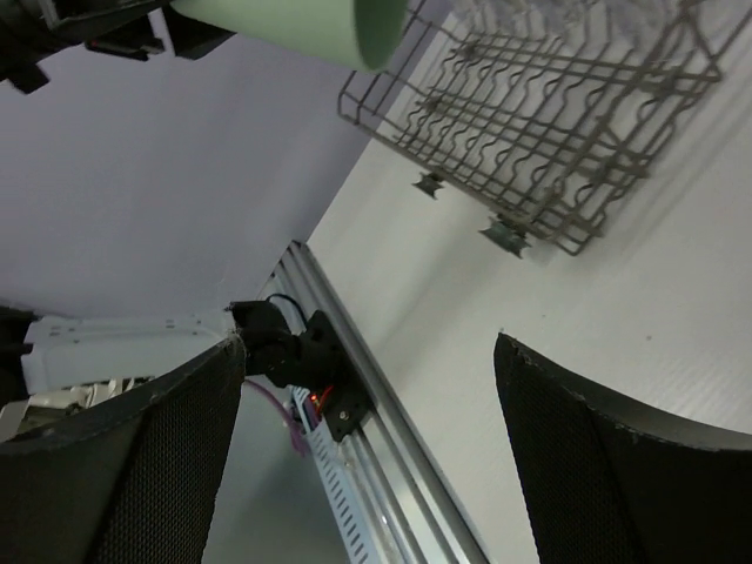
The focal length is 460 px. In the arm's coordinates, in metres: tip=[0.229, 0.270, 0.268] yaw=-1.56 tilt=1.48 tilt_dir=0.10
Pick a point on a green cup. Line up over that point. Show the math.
Green cup: pixel (356, 34)
Where the gripper would land: (662, 457)
Gap right in the image ≈ -0.003 m
Gap up in the image ≈ 0.186 m
Image right, in the arm's axes = (cos(yaw), sin(yaw)) = (cos(-1.56), sin(-1.56)) = (0.011, -1.000)
Image up, in the arm's axes = (-sin(yaw), cos(yaw)) = (1.000, 0.011)
Move = gap right · image right + gap up · image up = -0.003 · (0.011, -1.000) + 0.186 · (1.000, 0.011) = (0.186, 0.005) m
Target = tip + move = (0.229, 0.270) + (0.186, 0.005) = (0.415, 0.275) m
Length of the move = √(0.186² + 0.005²) = 0.186 m
Lined up to begin with (within 0.02 m)? 0.186 ≥ 0.02, so no
